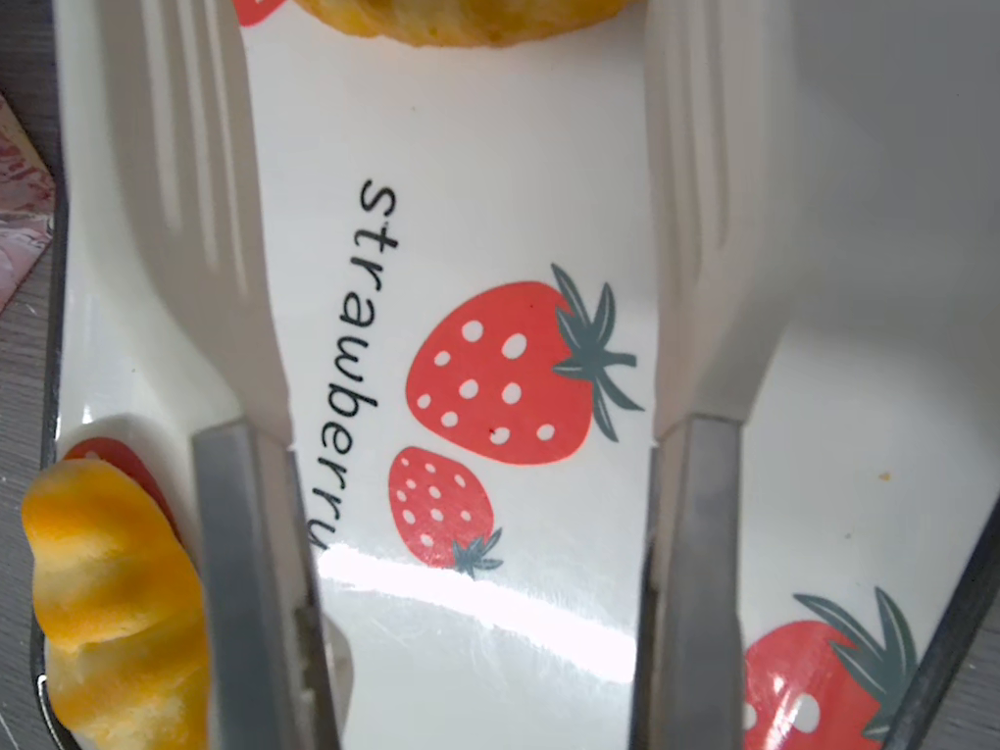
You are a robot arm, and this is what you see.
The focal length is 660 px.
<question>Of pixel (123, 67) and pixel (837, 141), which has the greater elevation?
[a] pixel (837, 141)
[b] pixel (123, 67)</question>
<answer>b</answer>
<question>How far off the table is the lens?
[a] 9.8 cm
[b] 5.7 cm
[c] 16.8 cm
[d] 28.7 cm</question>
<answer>c</answer>
